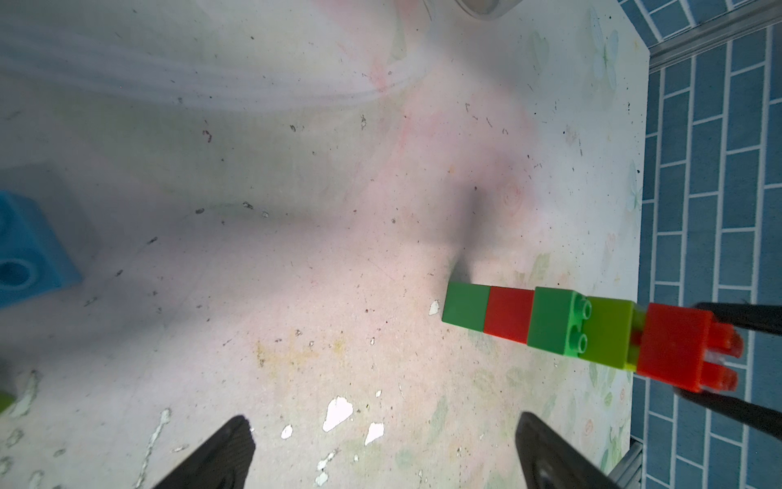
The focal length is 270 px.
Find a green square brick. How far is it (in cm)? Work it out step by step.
Pixel: (465, 304)
Edges: (444, 302), (486, 309)
Size in the image = √((486 - 444)² + (309 - 302)²) = 43 px
Physical size ≈ 3.4 cm
Depth = focal length · physical size / size in the image = 270 · 3.4 / 43 = 21.3 cm
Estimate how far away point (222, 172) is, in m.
0.135
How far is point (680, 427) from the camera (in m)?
0.518
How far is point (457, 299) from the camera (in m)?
0.211
